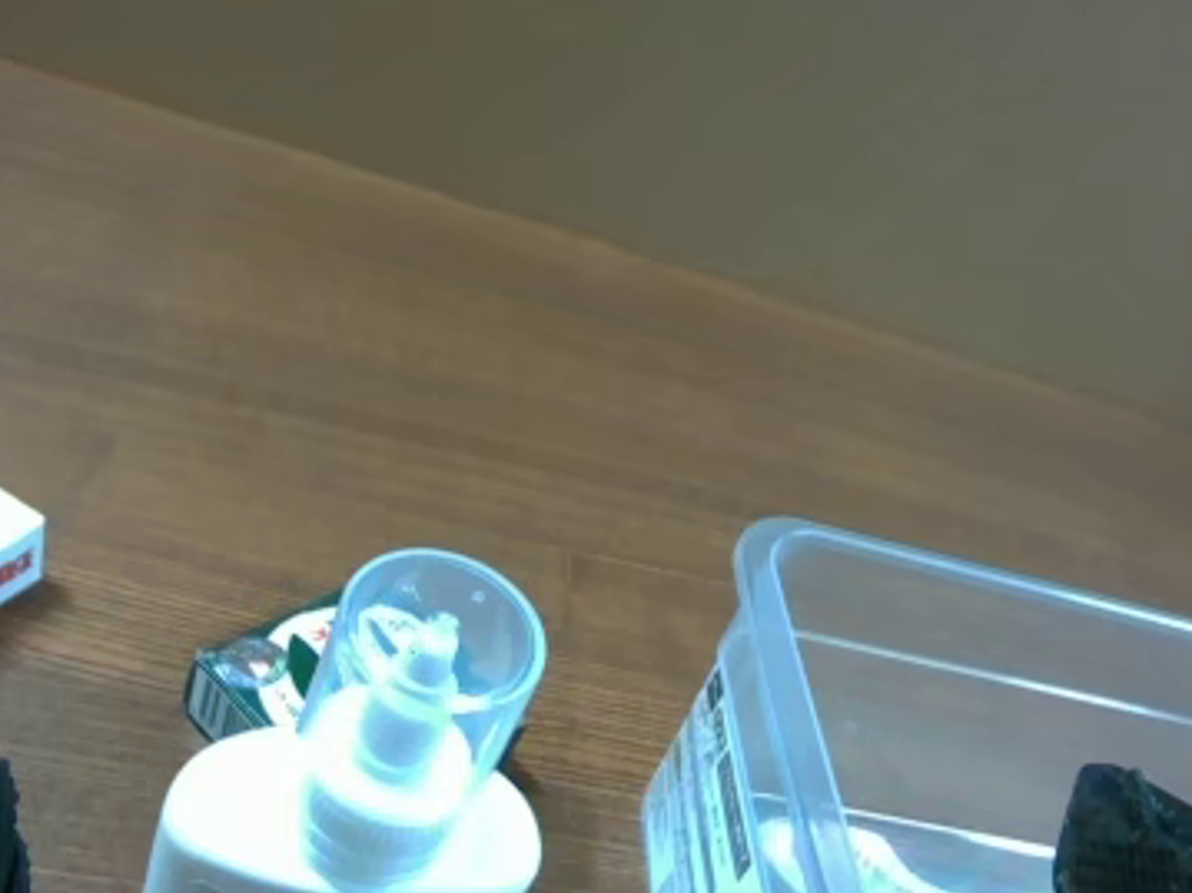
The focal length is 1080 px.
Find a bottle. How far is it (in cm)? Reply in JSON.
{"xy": [340, 868], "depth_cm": 15.4}
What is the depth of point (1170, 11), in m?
0.549
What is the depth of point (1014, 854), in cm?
34.1
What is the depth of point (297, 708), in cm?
26.8
